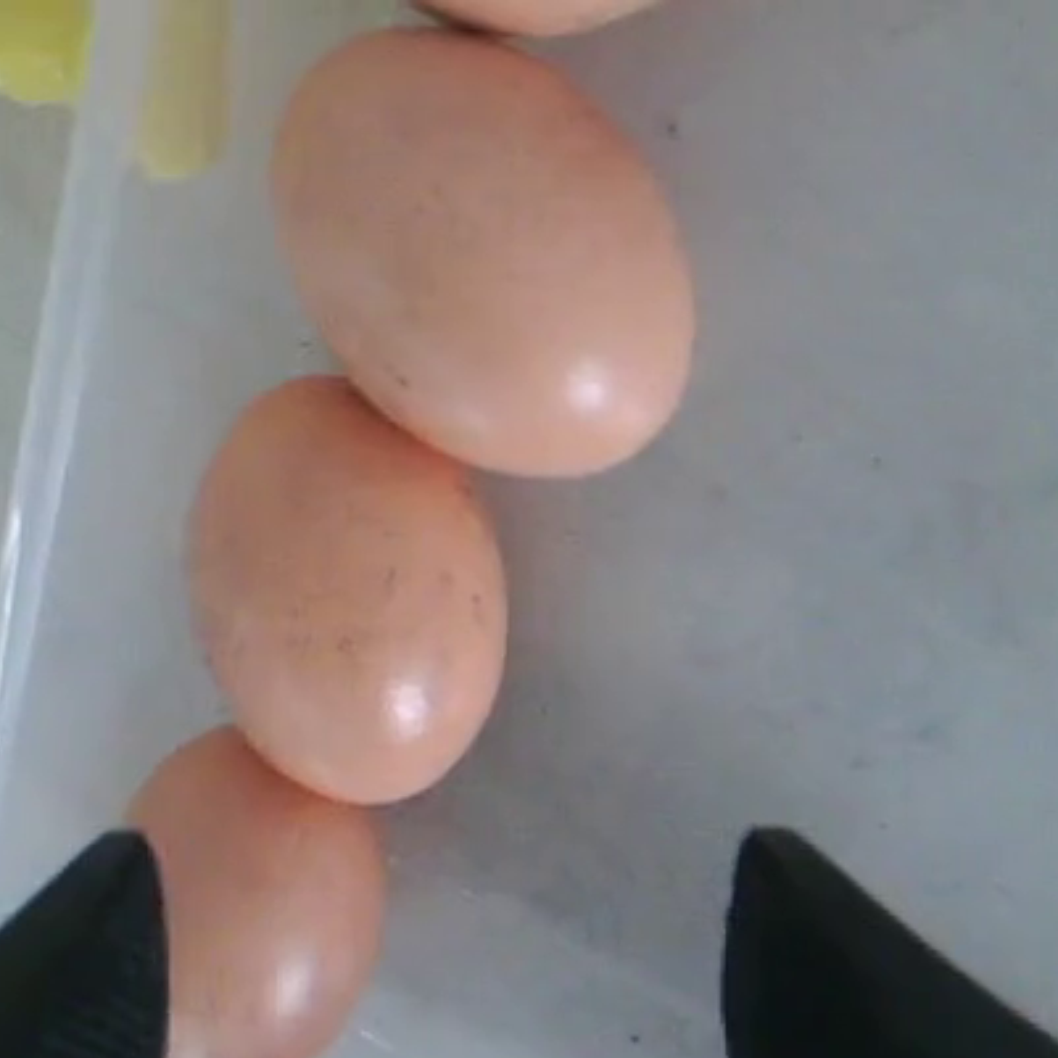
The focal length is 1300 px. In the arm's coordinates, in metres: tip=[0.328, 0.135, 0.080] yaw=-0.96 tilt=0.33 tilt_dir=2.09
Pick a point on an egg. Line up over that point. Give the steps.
Egg: pixel (267, 911)
Where the gripper would land: (616, 623)
Offset right in the picture ≈ -0.036 m
Offset up in the picture ≈ -0.029 m
Picture right, in the arm's axes = (cos(yaw), sin(yaw)) = (cos(-0.96), sin(-0.96)) = (0.574, -0.819)
Picture up, in the arm's axes = (-sin(yaw), cos(yaw)) = (0.819, 0.574)
Move = offset right × picture right + offset up × picture up = -0.036 × (0.574, -0.819) + (-0.029) × (0.819, 0.574) = (-0.044, 0.013) m
Target = tip + move = (0.328, 0.135) + (-0.044, 0.013) = (0.284, 0.148) m
Distance to move = √((-0.044)² + 0.013²) = 0.046 m
Lined up already (within 0.02 m)? 0.046 ≥ 0.02, so no
